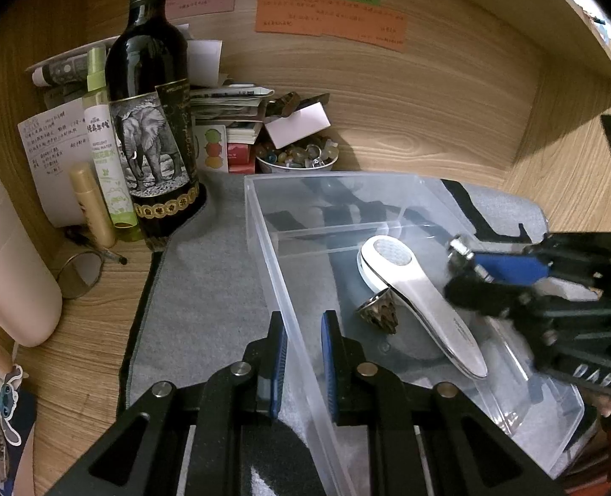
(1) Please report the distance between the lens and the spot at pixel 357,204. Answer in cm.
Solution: about 23.9 centimetres
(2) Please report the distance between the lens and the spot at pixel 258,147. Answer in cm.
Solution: about 29.3 centimetres
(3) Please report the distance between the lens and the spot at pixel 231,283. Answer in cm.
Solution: about 21.2 centimetres
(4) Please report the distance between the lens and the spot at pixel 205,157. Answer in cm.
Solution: about 26.0 centimetres
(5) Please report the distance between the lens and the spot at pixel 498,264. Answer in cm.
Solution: about 12.5 centimetres
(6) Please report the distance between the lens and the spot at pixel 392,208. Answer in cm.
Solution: about 25.6 centimetres
